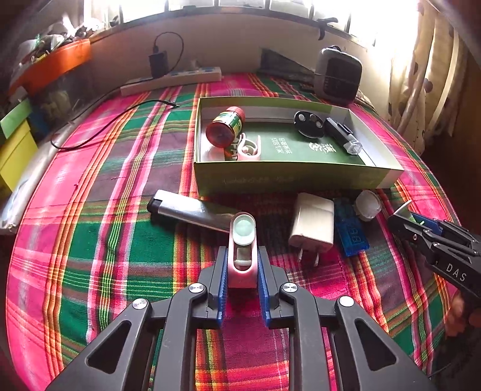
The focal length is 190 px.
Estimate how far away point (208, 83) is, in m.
0.361
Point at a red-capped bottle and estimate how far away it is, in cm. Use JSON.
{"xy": [226, 128], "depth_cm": 17.5}
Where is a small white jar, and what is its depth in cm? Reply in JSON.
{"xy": [367, 206], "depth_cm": 14.5}
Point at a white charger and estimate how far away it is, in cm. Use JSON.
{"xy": [313, 227], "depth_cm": 12.6}
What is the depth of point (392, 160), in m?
0.178
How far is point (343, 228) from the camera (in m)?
0.132
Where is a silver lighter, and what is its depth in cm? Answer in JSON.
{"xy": [192, 212], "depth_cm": 13.6}
